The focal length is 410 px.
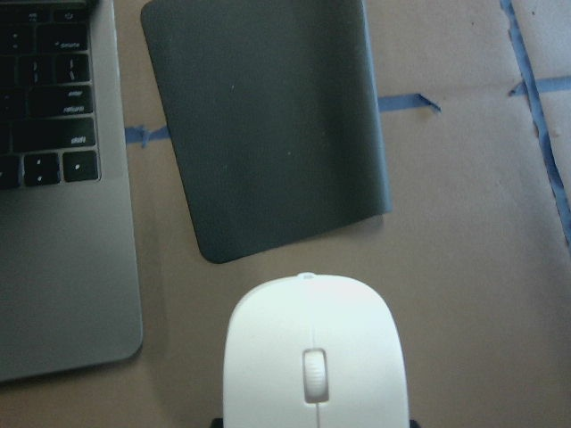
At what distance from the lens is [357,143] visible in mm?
258

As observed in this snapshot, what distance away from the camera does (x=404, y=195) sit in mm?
268

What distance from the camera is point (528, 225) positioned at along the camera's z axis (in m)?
0.282

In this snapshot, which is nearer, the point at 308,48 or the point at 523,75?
the point at 308,48

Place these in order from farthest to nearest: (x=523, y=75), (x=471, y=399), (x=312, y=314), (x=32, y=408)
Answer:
(x=523, y=75) → (x=471, y=399) → (x=32, y=408) → (x=312, y=314)

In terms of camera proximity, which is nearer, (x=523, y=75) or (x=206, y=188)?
(x=206, y=188)

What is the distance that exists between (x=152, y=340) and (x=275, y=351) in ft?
0.412

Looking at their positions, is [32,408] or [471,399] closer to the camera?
[32,408]

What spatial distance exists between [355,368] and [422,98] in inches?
8.45

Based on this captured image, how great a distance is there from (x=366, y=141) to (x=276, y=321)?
16.2 cm

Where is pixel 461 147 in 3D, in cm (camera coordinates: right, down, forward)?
(11.9, -4.7, 28.2)

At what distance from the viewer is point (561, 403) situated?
0.264 metres

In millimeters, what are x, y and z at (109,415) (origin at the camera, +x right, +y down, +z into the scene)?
(-92, 104, 216)

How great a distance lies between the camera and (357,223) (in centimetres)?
25.8

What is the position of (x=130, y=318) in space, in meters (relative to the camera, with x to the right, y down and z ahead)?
(-0.083, 0.055, 0.222)

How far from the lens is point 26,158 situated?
221 millimetres

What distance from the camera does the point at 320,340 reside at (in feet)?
0.411

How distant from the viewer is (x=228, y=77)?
25.4cm

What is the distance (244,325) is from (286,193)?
0.431 feet

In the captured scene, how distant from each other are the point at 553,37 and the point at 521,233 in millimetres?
158

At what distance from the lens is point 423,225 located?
10.51 inches

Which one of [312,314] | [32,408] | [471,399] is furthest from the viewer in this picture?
[471,399]

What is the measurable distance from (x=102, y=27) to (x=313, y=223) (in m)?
0.167
